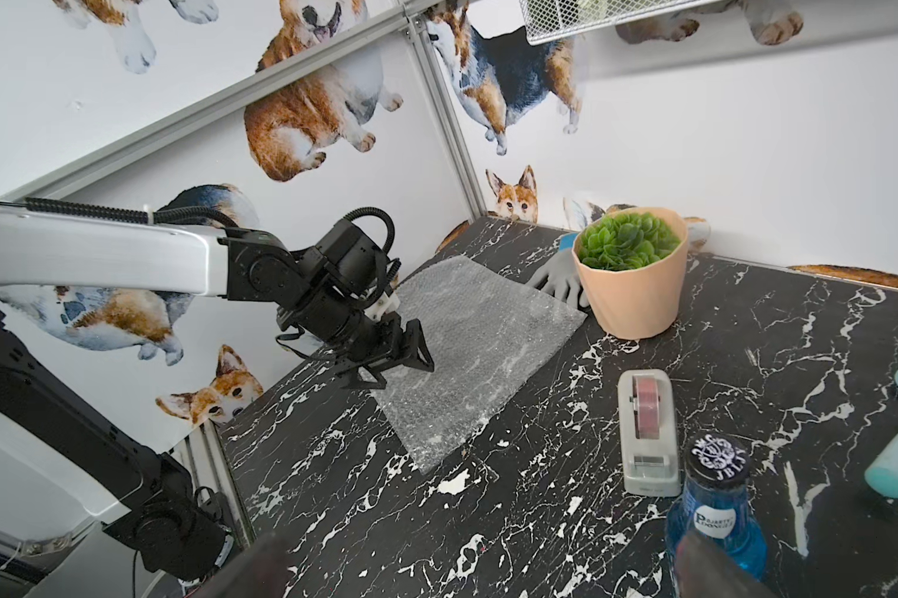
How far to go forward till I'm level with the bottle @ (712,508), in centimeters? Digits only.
7.9

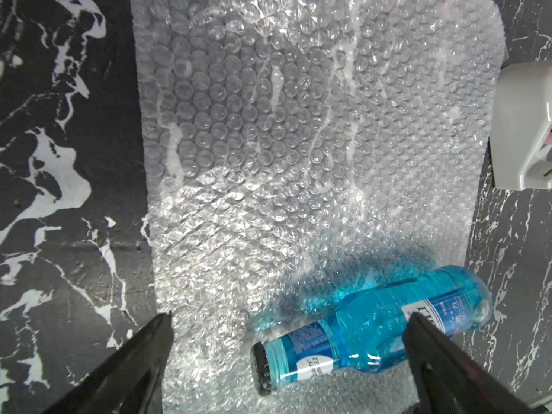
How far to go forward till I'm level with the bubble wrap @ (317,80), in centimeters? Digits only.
12.2

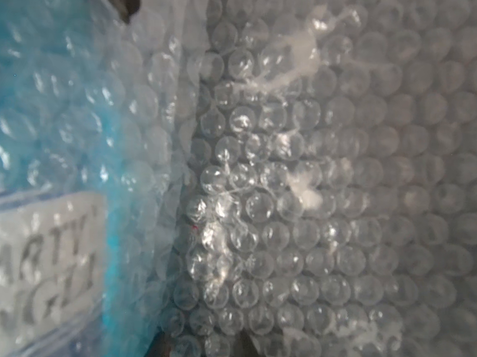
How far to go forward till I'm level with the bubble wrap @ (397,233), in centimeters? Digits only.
2.3

